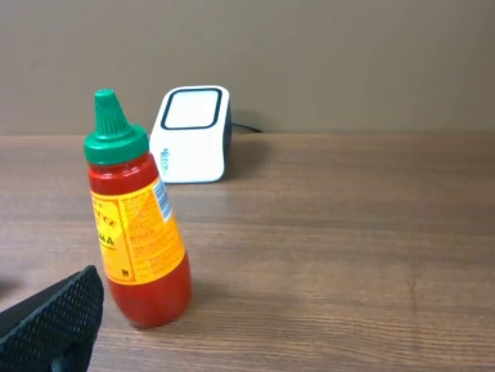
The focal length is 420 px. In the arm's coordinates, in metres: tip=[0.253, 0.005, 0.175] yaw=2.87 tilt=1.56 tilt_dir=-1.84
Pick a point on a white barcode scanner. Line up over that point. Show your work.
White barcode scanner: at (192, 128)
Where the gripper would land: below the picture
Gap right in the picture ≈ -0.146 m
Gap up in the picture ≈ 0.399 m
Picture right, in the arm's axes = (cos(yaw), sin(yaw)) = (cos(2.87), sin(2.87)) = (-0.963, 0.268)
Picture up, in the arm's axes = (-sin(yaw), cos(yaw)) = (-0.268, -0.963)
Move = gap right × picture right + gap up × picture up = -0.146 × (-0.963, 0.268) + 0.399 × (-0.268, -0.963) = (0.034, -0.423) m
Target = tip + move = (0.253, 0.005) + (0.034, -0.423) = (0.287, -0.418) m
Length of the move = √(0.034² + (-0.423)²) = 0.424 m
Already lined up (within 0.02 m)? 0.424 ≥ 0.02, so no
